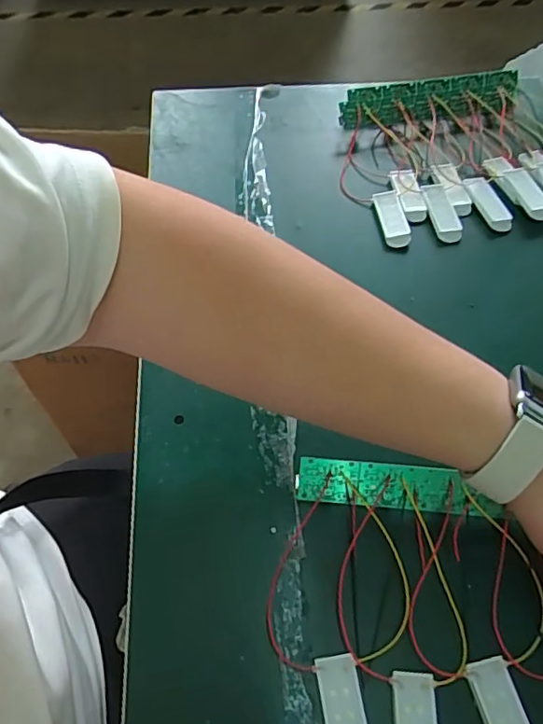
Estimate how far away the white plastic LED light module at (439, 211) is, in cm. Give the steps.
Opposite edges: (431, 185), (454, 243)
Real span ≈ 5.2 cm
Span in pixels = √((454 - 431)² + (243 - 185)²) = 62 px
Focal length ≈ 560 px
Depth = focal length · real span / span in pixels = 560 · 5.2 / 62 = 47.0 cm
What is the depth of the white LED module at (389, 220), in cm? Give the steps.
Opposite edges: (384, 192), (402, 249)
Real span ≈ 4.9 cm
Span in pixels = √((402 - 384)² + (249 - 192)²) = 60 px
Depth = focal length · real span / span in pixels = 560 · 4.9 / 60 = 45.7 cm
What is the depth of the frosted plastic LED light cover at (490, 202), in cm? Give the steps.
Opposite edges: (470, 178), (508, 232)
Real span ≈ 5.5 cm
Span in pixels = √((508 - 470)² + (232 - 178)²) = 66 px
Depth = focal length · real span / span in pixels = 560 · 5.5 / 66 = 46.7 cm
